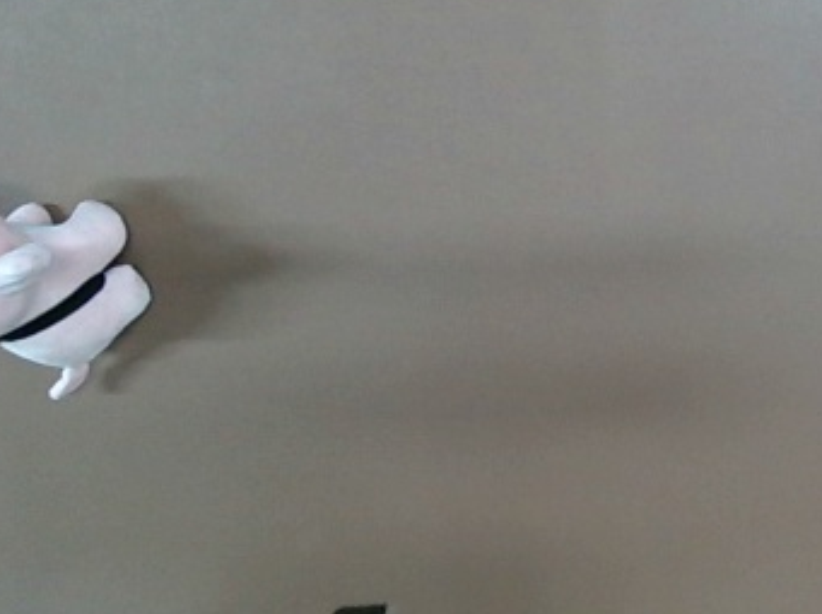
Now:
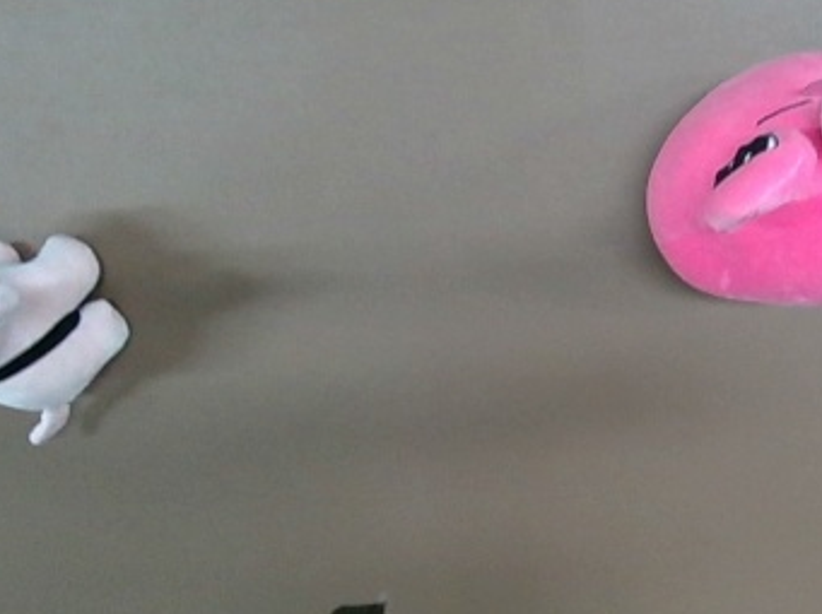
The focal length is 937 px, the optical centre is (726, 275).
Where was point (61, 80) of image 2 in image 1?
[102, 51]
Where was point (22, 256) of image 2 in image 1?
[54, 218]
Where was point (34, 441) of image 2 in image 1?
[54, 396]
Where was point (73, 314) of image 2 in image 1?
[98, 276]
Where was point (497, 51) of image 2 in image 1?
[521, 48]
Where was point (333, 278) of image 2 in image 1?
[350, 257]
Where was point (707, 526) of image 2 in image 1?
[695, 520]
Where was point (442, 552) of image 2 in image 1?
[437, 529]
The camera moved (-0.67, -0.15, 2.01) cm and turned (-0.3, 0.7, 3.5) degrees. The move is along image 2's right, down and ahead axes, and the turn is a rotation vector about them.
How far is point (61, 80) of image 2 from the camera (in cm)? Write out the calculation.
Match in image 1: (102, 51)
Lens distortion: too large to triangulate
Depth ≈ 63.2 cm
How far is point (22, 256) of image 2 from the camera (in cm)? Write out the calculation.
Match in image 1: (54, 218)
Lens distortion: too large to triangulate
Depth ≈ 65.6 cm
